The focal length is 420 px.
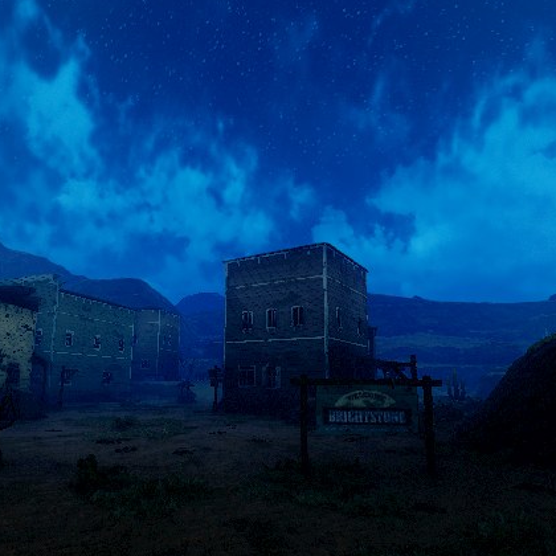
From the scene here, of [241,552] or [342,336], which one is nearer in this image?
[241,552]

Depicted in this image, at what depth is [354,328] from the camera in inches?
1224

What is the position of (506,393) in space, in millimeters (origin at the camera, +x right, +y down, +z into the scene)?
(6916, 3572, 13228)

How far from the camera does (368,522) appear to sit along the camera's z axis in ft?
20.9

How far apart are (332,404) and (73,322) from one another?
3992 cm

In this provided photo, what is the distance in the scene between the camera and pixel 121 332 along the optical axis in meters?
49.4

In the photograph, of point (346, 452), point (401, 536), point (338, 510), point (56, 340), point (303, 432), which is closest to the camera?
point (401, 536)

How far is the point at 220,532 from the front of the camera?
564cm

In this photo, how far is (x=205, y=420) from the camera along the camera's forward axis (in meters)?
23.2

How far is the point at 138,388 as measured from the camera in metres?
55.7

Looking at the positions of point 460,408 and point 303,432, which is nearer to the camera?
point 303,432

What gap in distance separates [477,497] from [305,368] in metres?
19.3

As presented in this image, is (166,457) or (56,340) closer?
(166,457)

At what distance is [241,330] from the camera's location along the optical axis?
98.5 ft

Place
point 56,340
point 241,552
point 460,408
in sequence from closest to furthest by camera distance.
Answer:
point 241,552 → point 460,408 → point 56,340

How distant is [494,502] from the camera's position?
24.5 ft

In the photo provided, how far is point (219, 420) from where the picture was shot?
21.6m

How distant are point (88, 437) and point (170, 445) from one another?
327 cm

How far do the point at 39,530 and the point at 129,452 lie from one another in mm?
6786

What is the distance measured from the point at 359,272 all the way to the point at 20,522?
29.8m

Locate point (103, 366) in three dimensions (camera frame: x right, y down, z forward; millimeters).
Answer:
(-19743, 10056, 46152)

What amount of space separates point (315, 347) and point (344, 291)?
5.36 meters

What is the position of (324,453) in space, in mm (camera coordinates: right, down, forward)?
(1409, 5339, 12636)
